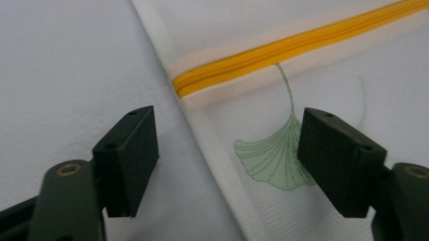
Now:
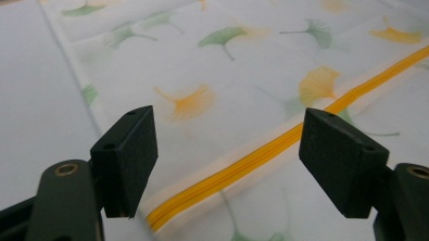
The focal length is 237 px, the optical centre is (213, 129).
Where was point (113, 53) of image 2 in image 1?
out of view
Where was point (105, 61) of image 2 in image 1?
out of view
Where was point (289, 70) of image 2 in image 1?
out of view
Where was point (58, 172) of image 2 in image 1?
on the gripper
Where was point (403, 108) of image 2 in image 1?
out of view
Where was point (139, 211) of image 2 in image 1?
hidden
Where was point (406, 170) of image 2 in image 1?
on the gripper
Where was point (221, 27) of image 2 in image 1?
out of view
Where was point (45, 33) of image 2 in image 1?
out of view
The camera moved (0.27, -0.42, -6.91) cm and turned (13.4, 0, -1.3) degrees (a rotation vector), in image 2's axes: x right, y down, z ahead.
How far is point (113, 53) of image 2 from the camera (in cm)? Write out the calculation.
In image 1: out of view, so can't triangulate
Depth ≈ 25.3 cm
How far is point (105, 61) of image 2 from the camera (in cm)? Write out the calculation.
In image 1: out of view, so can't triangulate
Depth ≈ 24.6 cm
